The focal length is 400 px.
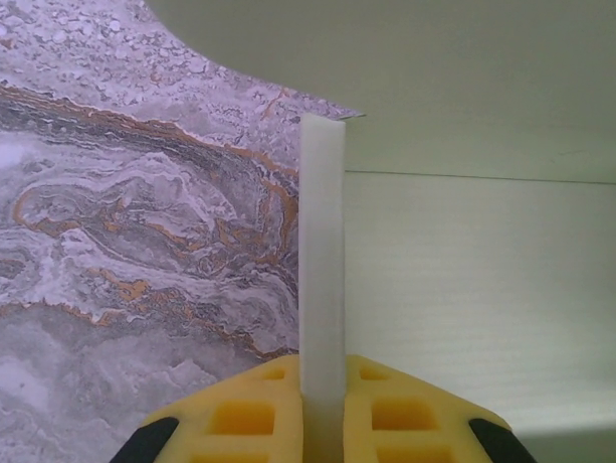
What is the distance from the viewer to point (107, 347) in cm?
10.8

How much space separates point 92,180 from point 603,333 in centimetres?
15.7

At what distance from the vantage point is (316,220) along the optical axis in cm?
7.5

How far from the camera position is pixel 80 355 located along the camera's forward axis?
10.7 cm

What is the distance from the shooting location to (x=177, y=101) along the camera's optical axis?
4.81 inches

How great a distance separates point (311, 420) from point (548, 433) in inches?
3.21

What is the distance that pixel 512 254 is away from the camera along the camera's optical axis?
4.50 inches

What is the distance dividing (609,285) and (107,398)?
149 millimetres

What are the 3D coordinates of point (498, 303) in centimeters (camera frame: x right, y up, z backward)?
(5.5, -2.1, -11.2)

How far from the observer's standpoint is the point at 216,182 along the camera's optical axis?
0.120 meters

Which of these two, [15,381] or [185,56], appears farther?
[185,56]

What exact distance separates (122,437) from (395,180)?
0.337 feet

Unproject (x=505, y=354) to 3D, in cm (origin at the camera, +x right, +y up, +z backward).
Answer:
(5.6, -3.5, -11.0)

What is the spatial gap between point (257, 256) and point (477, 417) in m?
0.074

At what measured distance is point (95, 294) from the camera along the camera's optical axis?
110mm

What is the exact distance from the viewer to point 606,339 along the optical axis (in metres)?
0.114

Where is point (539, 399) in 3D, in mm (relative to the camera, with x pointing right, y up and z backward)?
(66, -48, -110)

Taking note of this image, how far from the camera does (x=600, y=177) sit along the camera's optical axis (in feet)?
0.383

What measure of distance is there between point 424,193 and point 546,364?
0.198ft
